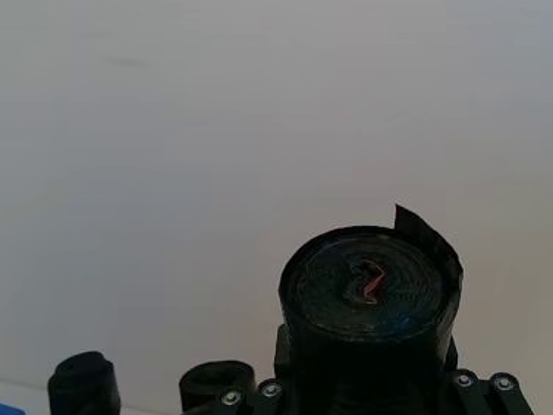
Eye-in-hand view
Which is closer to the camera if you compare the point at column 351, row 252 and the point at column 408, row 150? Reply in plain English.
Answer: The nearer to the camera, of the point at column 351, row 252 and the point at column 408, row 150, is the point at column 351, row 252.
Which is closer to the camera if you compare the point at column 90, row 150 and the point at column 295, row 320? Reply in plain English.
Answer: The nearer to the camera, of the point at column 90, row 150 and the point at column 295, row 320, is the point at column 295, row 320.
From this vantage point, how far off is the point at column 310, row 62, in centimetres? Reply in plain English.
Answer: The range from the camera to the point at column 310, row 62 is 44.7 centimetres.
What's the distance from my viewpoint to the point at column 346, row 27, in centimetres? Reply in plain English.
Answer: The point at column 346, row 27 appears at a camera distance of 42.7 centimetres.
Guess how far the point at column 495, row 138 is from the lens. In centimetres, please. Reply in plain English.
Answer: The point at column 495, row 138 appears at a camera distance of 40.6 centimetres.
